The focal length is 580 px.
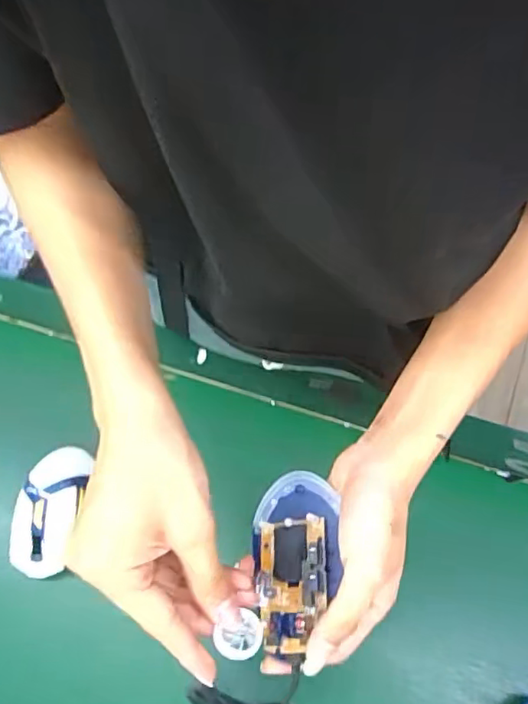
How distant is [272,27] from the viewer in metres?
0.213

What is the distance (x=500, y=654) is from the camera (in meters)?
0.459

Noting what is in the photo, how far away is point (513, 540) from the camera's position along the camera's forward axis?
51.0cm

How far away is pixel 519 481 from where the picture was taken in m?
0.530

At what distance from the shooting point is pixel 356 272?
1.024 ft

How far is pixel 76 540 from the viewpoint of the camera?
0.288 metres

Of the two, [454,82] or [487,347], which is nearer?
[454,82]

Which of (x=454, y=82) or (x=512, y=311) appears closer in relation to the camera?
(x=454, y=82)

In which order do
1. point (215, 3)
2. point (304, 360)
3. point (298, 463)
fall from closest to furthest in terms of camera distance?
point (215, 3)
point (304, 360)
point (298, 463)

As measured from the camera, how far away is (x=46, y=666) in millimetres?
630

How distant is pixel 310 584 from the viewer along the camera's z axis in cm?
33.2

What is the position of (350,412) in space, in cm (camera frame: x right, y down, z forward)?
(9.2, 6.7, 59.4)

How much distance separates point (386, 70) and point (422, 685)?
1.517 ft

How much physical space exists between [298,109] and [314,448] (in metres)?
0.394

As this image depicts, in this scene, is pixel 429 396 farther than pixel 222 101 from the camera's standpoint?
Yes

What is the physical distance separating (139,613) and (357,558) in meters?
0.119

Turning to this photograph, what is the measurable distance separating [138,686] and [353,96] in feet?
2.159

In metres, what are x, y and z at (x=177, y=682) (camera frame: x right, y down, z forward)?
(-0.099, 0.389, 0.642)

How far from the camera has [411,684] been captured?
457 millimetres

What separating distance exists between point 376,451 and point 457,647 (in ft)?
0.821

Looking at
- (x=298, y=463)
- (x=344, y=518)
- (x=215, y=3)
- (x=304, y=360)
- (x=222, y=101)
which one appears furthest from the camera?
(x=298, y=463)

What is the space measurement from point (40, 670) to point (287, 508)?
0.447 metres

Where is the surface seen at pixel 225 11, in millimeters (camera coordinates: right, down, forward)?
(-11, -111, 210)
